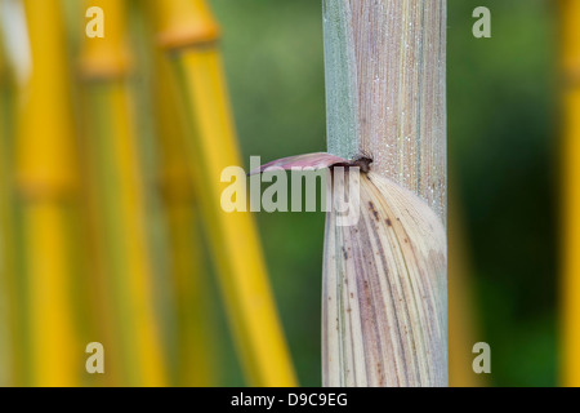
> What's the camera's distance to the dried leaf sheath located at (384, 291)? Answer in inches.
~11.4 inches
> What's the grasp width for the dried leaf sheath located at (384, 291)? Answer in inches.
~1.3 inches
